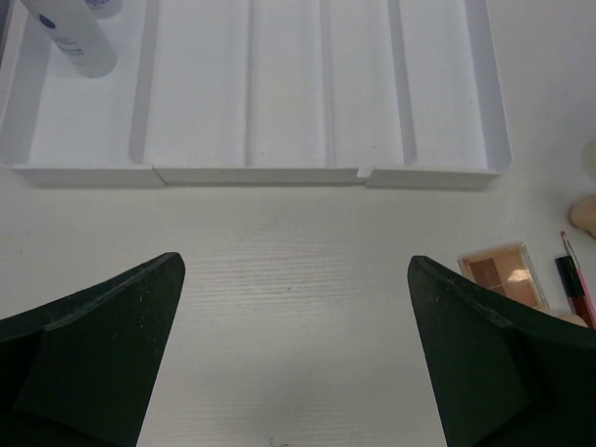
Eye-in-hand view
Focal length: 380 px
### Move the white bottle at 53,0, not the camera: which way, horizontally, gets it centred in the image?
Right.

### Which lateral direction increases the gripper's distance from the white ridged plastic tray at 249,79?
Right.

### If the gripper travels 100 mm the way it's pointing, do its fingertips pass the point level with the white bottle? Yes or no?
No.

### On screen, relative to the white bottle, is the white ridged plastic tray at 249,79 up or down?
Down.

